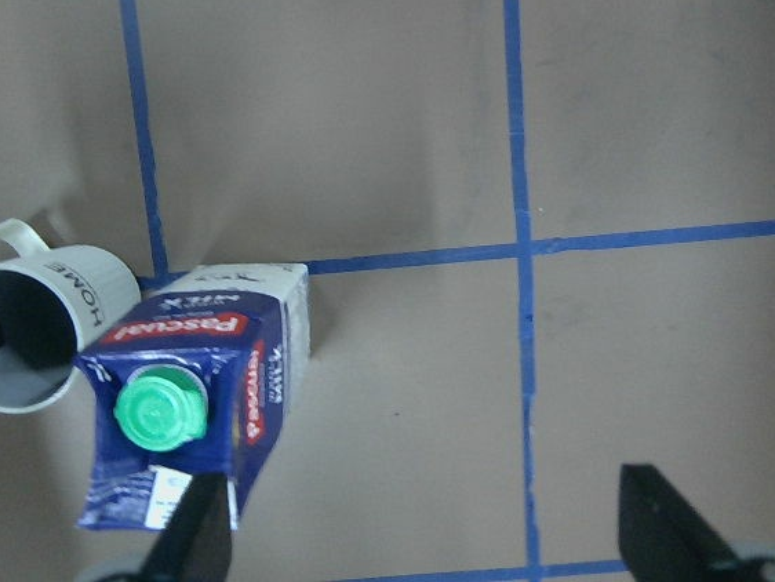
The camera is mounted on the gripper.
As far as I can tell, the green cap @ x=163, y=403 is 9.5 inches from the camera.
The green cap @ x=163, y=403 is approximately 1.4 inches in width.
